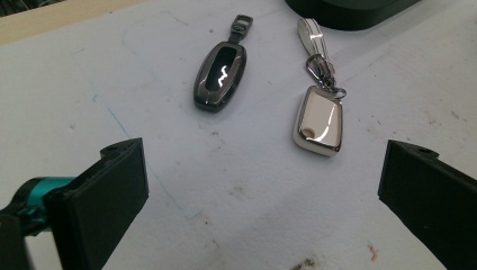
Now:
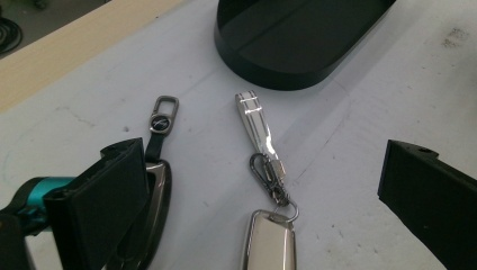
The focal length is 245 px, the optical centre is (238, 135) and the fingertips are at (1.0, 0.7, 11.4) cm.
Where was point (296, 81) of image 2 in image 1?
[348, 19]
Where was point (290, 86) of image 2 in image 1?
[343, 25]
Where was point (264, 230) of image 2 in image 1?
[317, 100]
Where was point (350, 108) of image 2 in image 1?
[391, 48]
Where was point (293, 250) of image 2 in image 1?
[339, 116]
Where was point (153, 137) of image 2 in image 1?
[233, 34]
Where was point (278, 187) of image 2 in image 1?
[329, 78]
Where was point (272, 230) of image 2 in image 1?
[323, 101]
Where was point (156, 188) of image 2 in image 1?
[236, 58]
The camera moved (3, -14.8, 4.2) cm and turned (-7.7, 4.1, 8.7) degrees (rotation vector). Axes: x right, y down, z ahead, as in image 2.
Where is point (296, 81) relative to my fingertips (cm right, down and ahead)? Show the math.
In image 1: (348, 19)
Lens distortion: small
With the camera's turn undone = (348, 19) rotated by (7.7, -4.1, -8.7) degrees = (313, -36)
Disparity in y = -36 − 81 = -117 px
Pixels from centre = -36 − 135 = -171 px
Depth = (focal length × move down − pixels from centre × move ahead) / disparity = (245 × (-14.8) − (-171) × 4.2) / (-117) = (-3626 − (-718.2)) / (-117) = -2907.8 / (-117) = 24.9 cm
Right of the camera = (x − centre x) × depth / focal length = (296 − 238) × 24.9 / 245 = 5.9 cm
Down from the camera = (y − centre y) × depth / focal length = (81 − 135) × 24.9 / 245 = -5.5 cm
Offset = (right, down, depth) − fingertips = (5.9, -5.5, 24.9) − (1.0, 0.7, 11.4) = (4.9, -6.2, 13.5) cm
Is that point where the fingertips would close? no
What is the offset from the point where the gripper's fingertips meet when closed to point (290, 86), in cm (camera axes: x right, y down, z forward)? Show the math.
In image 1: (343, 25)
Lens distortion: small
With the camera's turn undone = (343, 25) rotated by (7.7, -4.1, -8.7) degrees = (309, -28)
Disparity in y = -28 − 86 = -114 px
Pixels from centre = -28 − 135 = -163 px
Depth = (focal length × move down − pixels from centre × move ahead) / disparity = (245 × (-14.8) − (-163) × 4.2) / (-114) = (-3626 − (-684.6)) / (-114) = -2941.4 / (-114) = 25.8 cm
Right of the camera = (x − centre x) × depth / focal length = (290 − 238) × 25.8 / 245 = 5.5 cm
Down from the camera = (y − centre y) × depth / focal length = (86 − 135) × 25.8 / 245 = -5.2 cm
Offset = (right, down, depth) − fingertips = (5.5, -5.2, 25.8) − (1.0, 0.7, 11.4) = (4.5, -5.9, 14.4) cm
Is that point where the fingertips would close? no
